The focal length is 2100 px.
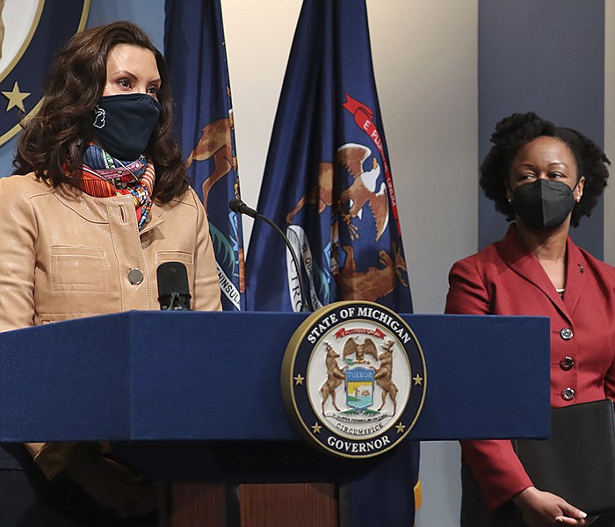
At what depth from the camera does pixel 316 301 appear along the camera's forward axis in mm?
6906

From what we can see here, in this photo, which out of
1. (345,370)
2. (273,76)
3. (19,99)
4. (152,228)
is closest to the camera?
(345,370)

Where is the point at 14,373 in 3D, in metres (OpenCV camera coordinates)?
(-0.45, 0.17, 3.20)

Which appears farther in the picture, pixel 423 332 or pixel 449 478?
pixel 449 478

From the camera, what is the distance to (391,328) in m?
2.89

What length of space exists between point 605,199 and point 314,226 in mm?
1316

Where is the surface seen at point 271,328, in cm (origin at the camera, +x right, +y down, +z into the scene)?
(-5, 9, 282)

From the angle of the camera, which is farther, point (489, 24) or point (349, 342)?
point (489, 24)

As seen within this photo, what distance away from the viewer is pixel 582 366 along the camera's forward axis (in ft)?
18.3

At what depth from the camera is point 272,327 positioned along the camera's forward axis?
2824 millimetres

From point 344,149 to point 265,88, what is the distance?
2.78ft

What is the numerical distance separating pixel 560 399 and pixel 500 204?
4.00ft

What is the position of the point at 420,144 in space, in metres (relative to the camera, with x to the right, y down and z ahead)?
(0.45, -0.47, 8.31)

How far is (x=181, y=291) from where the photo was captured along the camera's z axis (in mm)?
3109

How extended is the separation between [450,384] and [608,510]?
214 cm

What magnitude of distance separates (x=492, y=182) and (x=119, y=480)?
10.1ft

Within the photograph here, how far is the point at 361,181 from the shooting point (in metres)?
6.94

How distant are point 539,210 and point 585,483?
3.25 feet

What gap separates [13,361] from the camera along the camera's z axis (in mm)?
3207

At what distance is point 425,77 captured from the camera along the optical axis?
833cm

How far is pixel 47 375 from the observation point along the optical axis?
3.06 m

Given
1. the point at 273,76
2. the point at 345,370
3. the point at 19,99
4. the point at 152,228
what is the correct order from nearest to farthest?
the point at 345,370, the point at 152,228, the point at 19,99, the point at 273,76

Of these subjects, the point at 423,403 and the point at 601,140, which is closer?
the point at 423,403
